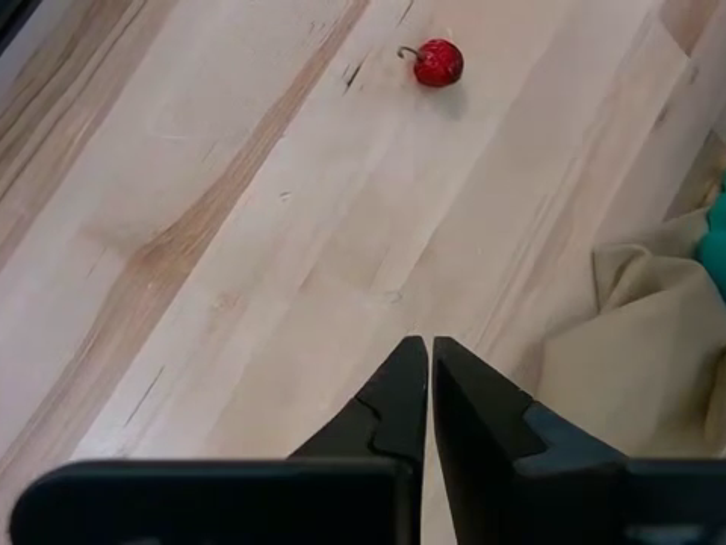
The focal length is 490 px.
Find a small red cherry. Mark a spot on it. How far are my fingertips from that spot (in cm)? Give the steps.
Where the fingertips would meet: at (437, 362), depth ≈ 11.0 cm
Small red cherry: at (437, 68), depth ≈ 22.6 cm
Forward = object depth - fingertip depth = 22.6 - 11.0 = 11.6 cm
Right of the fingertips ≈ 1.1 cm
Down from the fingertips ≈ -11.5 cm
Total distance = √(forward² + right² + down²) = √(11.6² + 1.1² + (-11.5)²) = 16.4 cm
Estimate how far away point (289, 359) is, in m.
0.226
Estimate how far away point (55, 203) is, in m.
0.184
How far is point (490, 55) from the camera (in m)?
0.251
